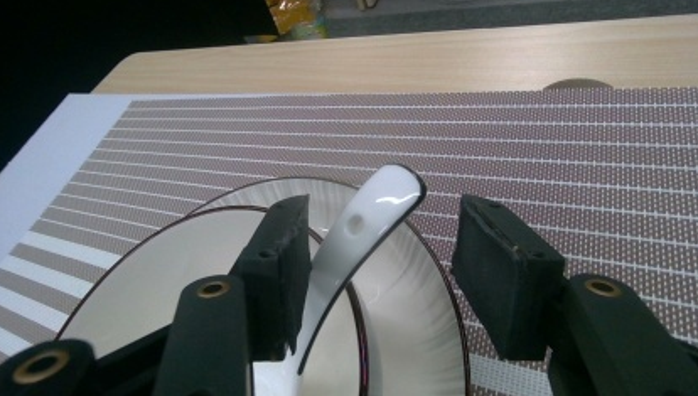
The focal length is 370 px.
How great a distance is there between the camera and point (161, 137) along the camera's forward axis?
0.319 m

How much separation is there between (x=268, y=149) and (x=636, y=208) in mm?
216

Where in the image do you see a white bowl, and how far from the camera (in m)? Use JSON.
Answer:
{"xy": [135, 290], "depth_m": 0.140}

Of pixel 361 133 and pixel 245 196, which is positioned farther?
pixel 361 133

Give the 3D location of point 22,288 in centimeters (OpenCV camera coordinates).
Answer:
(-24.0, 6.7, 26.7)

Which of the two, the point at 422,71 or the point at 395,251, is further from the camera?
the point at 422,71

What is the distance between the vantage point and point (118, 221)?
10.83 inches

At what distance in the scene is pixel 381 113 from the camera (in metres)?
0.247

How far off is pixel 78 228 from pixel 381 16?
1515 millimetres

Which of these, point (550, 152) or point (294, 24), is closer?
point (550, 152)

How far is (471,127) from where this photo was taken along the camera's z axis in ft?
0.708

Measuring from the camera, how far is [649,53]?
0.229m

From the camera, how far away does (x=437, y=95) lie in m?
0.239

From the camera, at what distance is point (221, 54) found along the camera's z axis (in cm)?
41.2

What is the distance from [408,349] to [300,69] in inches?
10.84

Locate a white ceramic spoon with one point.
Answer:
[365,223]

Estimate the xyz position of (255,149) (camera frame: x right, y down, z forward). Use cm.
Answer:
(-6.9, -3.6, 26.9)

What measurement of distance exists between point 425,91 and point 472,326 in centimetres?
18.0

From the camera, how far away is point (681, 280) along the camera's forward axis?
141 mm
